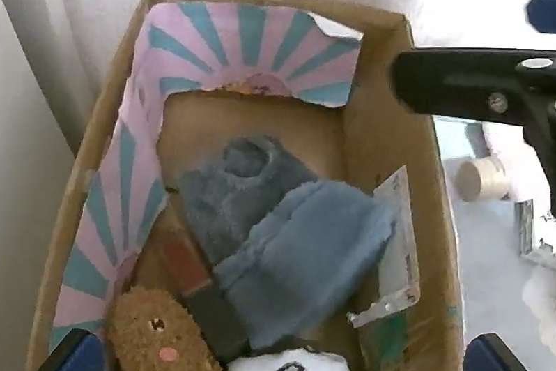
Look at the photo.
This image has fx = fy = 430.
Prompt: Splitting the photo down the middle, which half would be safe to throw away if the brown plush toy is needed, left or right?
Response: right

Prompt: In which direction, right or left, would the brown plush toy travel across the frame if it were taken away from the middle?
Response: left

